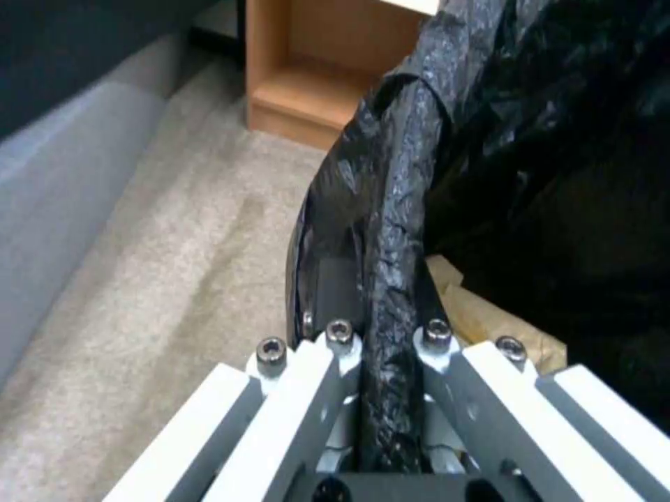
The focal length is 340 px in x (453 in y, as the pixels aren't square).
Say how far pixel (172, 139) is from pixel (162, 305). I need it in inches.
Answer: roughly 14.1 in
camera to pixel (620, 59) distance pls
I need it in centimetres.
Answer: roughly 16.4 cm
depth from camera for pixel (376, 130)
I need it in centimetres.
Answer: roughly 13.1 cm
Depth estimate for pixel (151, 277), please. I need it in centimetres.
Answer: roughly 52.1 cm
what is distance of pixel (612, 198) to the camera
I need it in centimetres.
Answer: roughly 19.1 cm
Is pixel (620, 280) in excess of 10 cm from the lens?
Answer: yes
